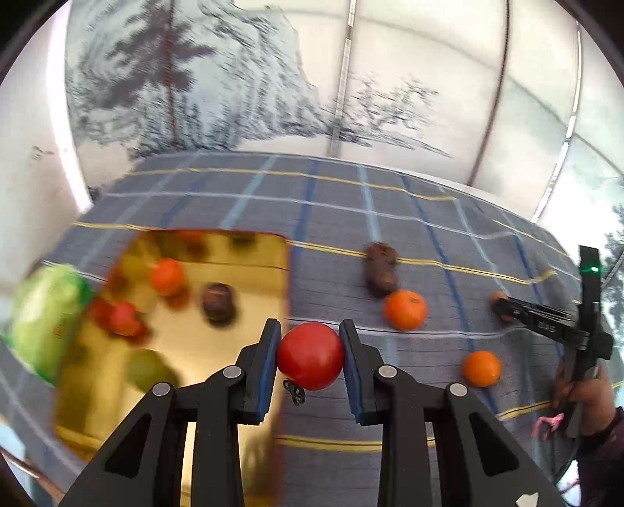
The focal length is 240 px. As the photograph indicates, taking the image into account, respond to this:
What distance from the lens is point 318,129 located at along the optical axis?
61.9 centimetres

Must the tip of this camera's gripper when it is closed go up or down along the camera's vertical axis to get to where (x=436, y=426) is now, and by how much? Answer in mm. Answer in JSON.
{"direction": "down", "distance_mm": 21}

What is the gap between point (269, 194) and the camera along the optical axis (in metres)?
0.387

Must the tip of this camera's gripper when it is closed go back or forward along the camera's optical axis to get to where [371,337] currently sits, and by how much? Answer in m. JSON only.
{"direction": "forward", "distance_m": 0.084}

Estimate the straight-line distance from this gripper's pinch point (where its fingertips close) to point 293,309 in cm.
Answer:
10.1

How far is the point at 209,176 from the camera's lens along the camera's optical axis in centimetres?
43.0

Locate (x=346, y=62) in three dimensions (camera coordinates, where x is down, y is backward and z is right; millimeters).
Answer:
(-548, -473, 97)

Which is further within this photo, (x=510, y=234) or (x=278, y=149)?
(x=278, y=149)

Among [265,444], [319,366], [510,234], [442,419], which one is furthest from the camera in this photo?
[510,234]

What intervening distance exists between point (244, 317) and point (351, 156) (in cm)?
62.3

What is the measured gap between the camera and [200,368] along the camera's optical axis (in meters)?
0.174

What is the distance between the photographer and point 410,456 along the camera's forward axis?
0.042 metres

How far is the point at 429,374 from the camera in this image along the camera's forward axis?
18.6 centimetres

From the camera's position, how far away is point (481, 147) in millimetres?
579

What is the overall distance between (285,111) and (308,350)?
671 mm

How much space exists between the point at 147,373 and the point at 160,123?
28.73 inches

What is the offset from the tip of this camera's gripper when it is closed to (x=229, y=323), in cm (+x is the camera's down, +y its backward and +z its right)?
(1.9, -8.0, -7.5)

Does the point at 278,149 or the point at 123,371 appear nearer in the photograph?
the point at 123,371

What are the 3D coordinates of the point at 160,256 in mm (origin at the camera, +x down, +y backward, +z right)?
(-11, -243, -177)

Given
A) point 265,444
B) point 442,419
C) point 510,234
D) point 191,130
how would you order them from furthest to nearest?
point 191,130
point 510,234
point 265,444
point 442,419

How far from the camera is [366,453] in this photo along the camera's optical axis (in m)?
0.136

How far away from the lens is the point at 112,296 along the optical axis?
0.175 meters

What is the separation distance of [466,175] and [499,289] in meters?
0.577

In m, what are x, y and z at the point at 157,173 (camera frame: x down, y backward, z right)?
(-0.211, -0.446, -0.353)

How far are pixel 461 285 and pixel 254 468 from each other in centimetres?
30.6

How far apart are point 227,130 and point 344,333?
2.279 feet

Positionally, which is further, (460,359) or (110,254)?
(110,254)
